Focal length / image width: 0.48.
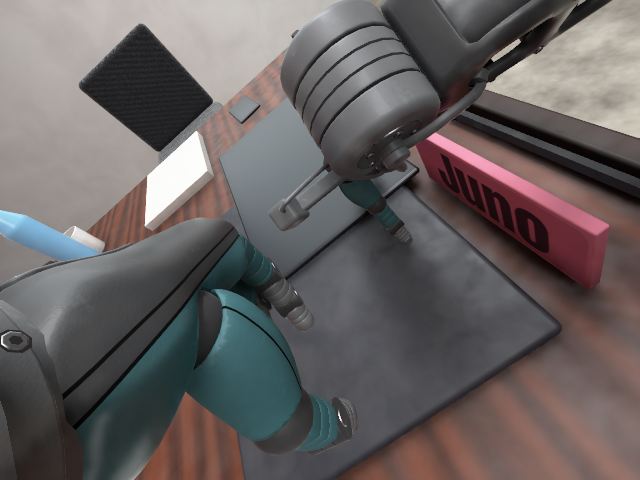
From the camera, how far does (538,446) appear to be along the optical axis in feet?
0.781

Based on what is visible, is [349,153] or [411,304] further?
[411,304]

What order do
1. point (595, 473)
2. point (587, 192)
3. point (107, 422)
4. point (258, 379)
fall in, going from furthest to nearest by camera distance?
point (587, 192) → point (595, 473) → point (258, 379) → point (107, 422)

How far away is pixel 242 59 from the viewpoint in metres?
2.844

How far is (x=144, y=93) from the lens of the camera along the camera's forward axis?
68.96 inches

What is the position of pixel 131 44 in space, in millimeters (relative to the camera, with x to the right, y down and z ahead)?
(-955, -991, 1611)

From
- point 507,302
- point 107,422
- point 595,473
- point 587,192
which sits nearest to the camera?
point 107,422

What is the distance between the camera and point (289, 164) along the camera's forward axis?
595mm

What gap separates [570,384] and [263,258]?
26.0cm

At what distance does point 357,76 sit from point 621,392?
0.938 feet

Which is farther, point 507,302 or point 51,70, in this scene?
point 51,70

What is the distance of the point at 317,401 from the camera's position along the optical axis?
0.120 meters

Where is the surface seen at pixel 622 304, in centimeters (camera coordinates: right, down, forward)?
(24.3, 5.2, 25.5)

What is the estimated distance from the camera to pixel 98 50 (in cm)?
245.0

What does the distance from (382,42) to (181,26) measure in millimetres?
3104

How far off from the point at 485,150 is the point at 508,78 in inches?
55.28

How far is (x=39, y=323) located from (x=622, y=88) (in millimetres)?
1679

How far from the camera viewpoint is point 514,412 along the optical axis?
256mm

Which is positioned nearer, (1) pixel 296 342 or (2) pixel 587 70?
(1) pixel 296 342

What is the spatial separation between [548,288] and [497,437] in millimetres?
136

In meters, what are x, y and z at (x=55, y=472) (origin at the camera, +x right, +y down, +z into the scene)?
(-0.034, 0.030, 0.041)

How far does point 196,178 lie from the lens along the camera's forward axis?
0.799m

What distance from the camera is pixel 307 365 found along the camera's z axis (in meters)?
0.361
